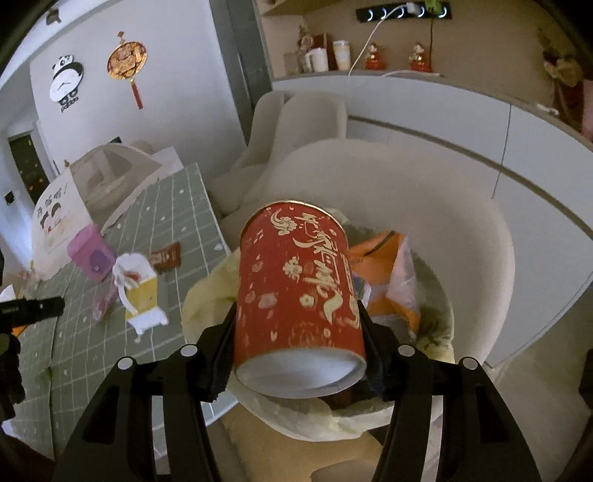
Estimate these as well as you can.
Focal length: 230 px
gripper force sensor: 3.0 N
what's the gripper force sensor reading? it's reading 3.0 N.
Range to the yellow bag at x=207, y=300? Close to 0.167 m.
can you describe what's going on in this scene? a black gripper is holding a red cup with gold patterns over a bin lined with a plastic bag that has some trash in it. to the left is a table with a grid-patterned cover and a few small items on it, and there are pale rounded chairs behind. a panda decoration and a round hanging ornament are on the wall, and a curved cabinet with shelves is on the right.
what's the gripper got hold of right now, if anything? it's holding a red paper cup with gold designs.
